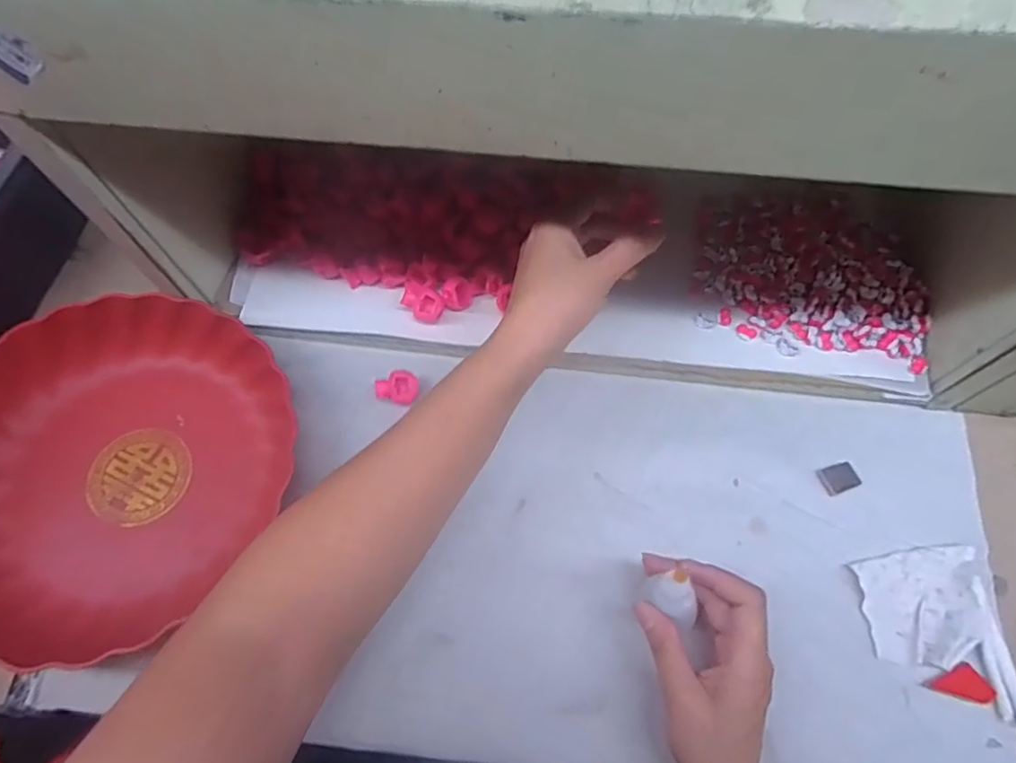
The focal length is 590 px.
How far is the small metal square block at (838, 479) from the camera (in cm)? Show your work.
Edge pixels: (821, 484), (855, 470)
Real size ≈ 2.6 cm
Size in the image = √((855 − 821)² + (484 − 470)²) = 37 px
Depth = focal length × real size / size in the image = 590 × 2.6 / 37 = 41.5 cm
